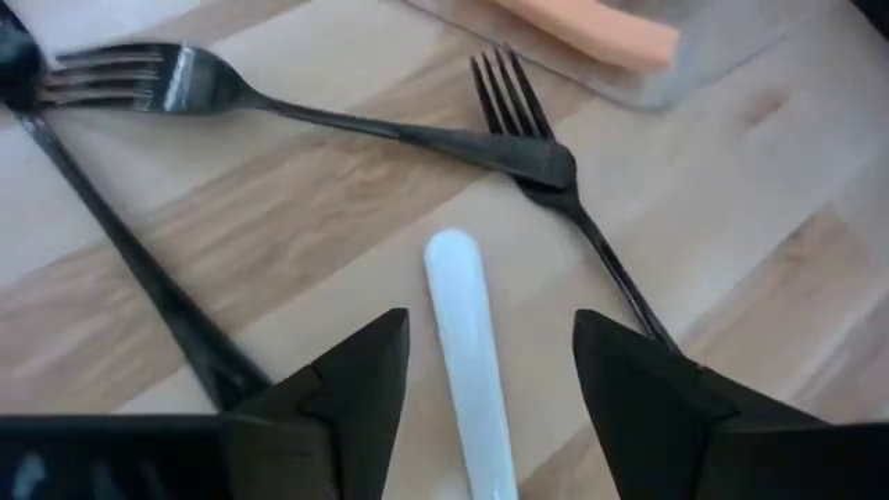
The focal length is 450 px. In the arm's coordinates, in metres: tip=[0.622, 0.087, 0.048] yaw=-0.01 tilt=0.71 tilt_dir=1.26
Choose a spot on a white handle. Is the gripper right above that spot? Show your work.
White handle: at (467, 353)
Where the gripper would land: (454, 344)
Offset right in the picture ≈ 0.004 m
Offset up in the picture ≈ -0.002 m
Picture right, in the arm's axes = (cos(yaw), sin(yaw)) = (cos(-0.01), sin(-0.01)) = (1.000, -0.010)
Picture up, in the arm's axes = (-sin(yaw), cos(yaw)) = (0.010, 1.000)
Move = offset right * picture right + offset up * picture up = 0.004 * (1.000, -0.010) + (-0.002) * (0.010, 1.000) = (0.004, -0.002) m
New position = tip + move = (0.622, 0.087) + (0.004, -0.002) = (0.626, 0.085) m
Length of the move = sqrt(0.004^2 + (-0.002)^2) = 0.004 m
Lined up (within 0.02 m)? 0.004 < 0.02, so yes
